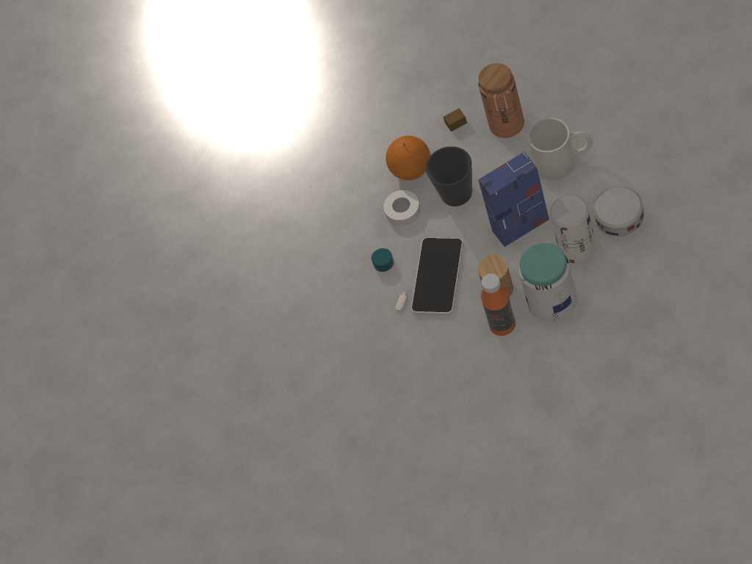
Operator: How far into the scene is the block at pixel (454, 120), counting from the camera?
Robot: It's roughly 4.77 m from the lens.
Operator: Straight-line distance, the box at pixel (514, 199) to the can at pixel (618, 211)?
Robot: It's about 0.19 m.
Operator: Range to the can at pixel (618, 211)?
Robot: Looks like 4.59 m.
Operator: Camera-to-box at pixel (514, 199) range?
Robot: Around 4.55 m.
